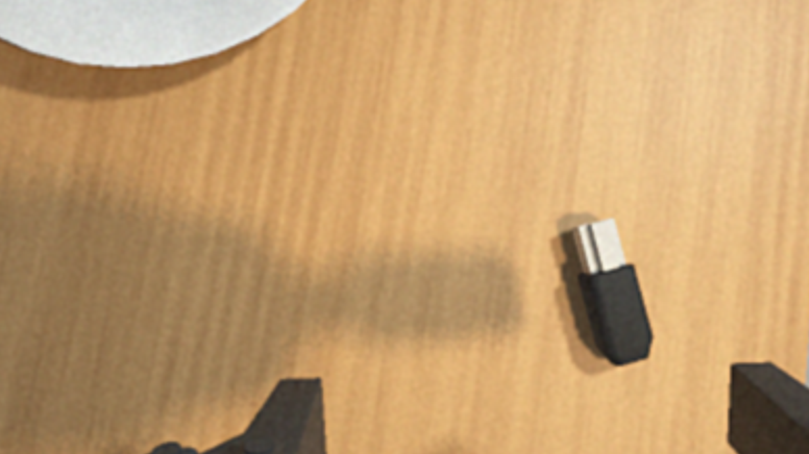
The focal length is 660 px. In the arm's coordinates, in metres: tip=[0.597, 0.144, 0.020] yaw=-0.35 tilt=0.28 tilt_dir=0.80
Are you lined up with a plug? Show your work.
Plug: pixel (611, 294)
Spot straight below the gripper: (470, 360)
Offset right in the picture ≈ 0.042 m
Offset up in the picture ≈ 0.020 m
Picture right, in the arm's axes = (cos(yaw), sin(yaw)) = (cos(-0.35), sin(-0.35)) = (0.939, -0.343)
Picture up, in the arm's axes = (-sin(yaw), cos(yaw)) = (0.343, 0.939)
Move = offset right · picture right + offset up · picture up = 0.042 · (0.939, -0.343) + 0.020 · (0.343, 0.939) = (0.046, 0.004) m
New position = tip + move = (0.597, 0.144) + (0.046, 0.004) = (0.643, 0.148) m
Distance to move = √(0.046² + 0.004²) = 0.046 m
Lined up (within 0.02 m)? 0.046 ≥ 0.02, so no
